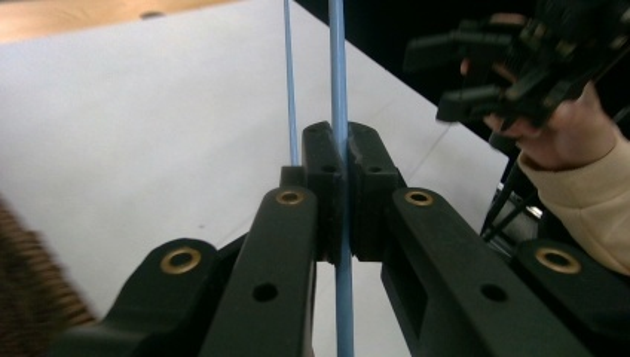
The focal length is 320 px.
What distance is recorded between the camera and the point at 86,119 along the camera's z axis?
0.978ft

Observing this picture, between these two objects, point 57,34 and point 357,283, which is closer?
point 357,283

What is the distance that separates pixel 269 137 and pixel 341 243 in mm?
289

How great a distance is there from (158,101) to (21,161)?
0.129 meters

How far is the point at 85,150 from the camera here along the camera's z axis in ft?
0.916

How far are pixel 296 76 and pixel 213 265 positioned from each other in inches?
16.80

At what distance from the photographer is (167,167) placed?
0.980ft

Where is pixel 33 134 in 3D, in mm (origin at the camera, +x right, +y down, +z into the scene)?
(-239, -37, 272)

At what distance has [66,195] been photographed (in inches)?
9.89

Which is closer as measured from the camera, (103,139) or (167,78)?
(103,139)

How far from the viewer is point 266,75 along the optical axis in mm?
435

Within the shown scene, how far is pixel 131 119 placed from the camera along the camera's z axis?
1.036ft

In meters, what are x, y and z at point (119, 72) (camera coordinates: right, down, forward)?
(-0.211, -0.115, 0.346)

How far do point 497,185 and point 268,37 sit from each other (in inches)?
15.94

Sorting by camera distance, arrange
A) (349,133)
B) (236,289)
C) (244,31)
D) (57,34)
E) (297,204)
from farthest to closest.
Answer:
1. (244,31)
2. (57,34)
3. (349,133)
4. (297,204)
5. (236,289)

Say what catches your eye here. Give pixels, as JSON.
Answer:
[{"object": "blue wire", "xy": [339, 89]}]

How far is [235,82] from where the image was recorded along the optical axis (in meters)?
0.404

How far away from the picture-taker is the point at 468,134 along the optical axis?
526mm
